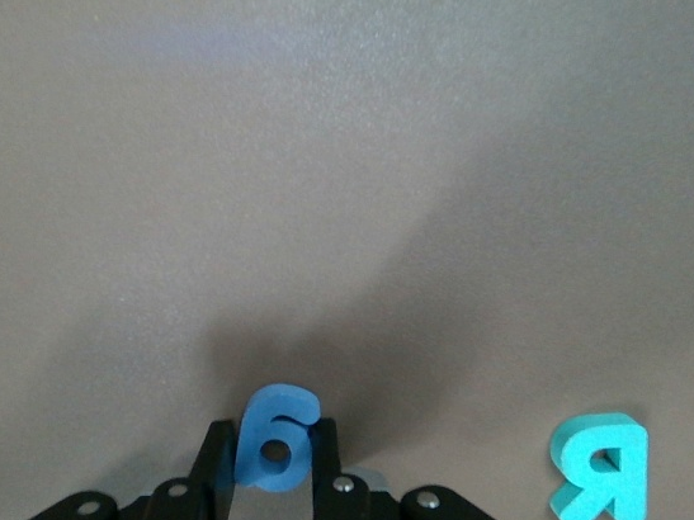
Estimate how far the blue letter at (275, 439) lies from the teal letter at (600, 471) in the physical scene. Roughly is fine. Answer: Best guess: 0.10 m.
